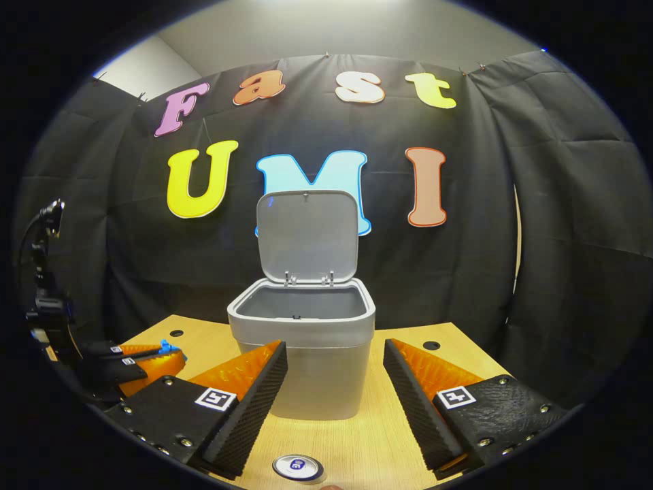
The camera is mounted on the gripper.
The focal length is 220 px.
Distance (the surface at [404, 291], the surface at [238, 269]) - 55 cm
Distance (the surface at [445, 390], the surface at [173, 190]) - 87 cm
Distance (the surface at [437, 398], the surface at [180, 199]) - 83 cm
range delta the surface at [456, 307] minus the surface at [437, 398] - 62 cm
depth reading for the surface at [173, 190] - 62 cm
the surface at [238, 269] depth value - 66 cm
the surface at [404, 291] camera range - 68 cm
farther from camera (the surface at [180, 199] vs the surface at [445, 390]) - the surface at [180, 199]
